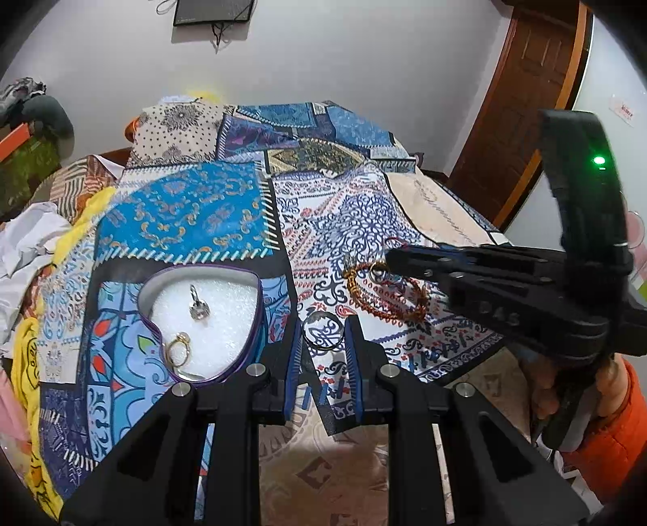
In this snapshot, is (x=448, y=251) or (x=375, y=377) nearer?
(x=375, y=377)

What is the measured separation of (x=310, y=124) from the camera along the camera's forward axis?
0.689 metres

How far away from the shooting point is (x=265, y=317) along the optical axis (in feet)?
0.624

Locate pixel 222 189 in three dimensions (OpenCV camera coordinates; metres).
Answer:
(-0.132, -0.092, 0.295)

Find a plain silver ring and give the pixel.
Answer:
(324, 331)

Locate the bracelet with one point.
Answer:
[392,314]

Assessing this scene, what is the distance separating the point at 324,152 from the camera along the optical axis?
0.484 meters

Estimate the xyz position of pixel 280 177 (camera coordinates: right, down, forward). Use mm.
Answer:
(-61, -117, 330)

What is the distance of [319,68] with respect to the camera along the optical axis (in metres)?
1.137

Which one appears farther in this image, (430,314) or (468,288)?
(430,314)

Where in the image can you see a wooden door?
(522,101)

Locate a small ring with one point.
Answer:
(378,272)

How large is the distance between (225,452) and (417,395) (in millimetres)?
57

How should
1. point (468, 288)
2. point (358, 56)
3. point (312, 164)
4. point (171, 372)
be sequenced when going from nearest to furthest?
point (468, 288)
point (171, 372)
point (312, 164)
point (358, 56)

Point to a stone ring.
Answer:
[199,310]

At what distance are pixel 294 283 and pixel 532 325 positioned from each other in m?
0.179

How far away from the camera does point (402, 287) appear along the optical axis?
201mm

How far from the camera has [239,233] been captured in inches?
10.20

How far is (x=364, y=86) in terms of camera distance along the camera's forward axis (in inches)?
51.32

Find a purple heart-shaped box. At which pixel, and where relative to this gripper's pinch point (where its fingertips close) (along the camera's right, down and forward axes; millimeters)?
(254, 324), offset (-47, 7, 27)

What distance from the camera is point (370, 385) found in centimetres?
7.4

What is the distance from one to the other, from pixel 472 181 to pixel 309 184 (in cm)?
203.0

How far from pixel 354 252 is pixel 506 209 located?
4.175 feet
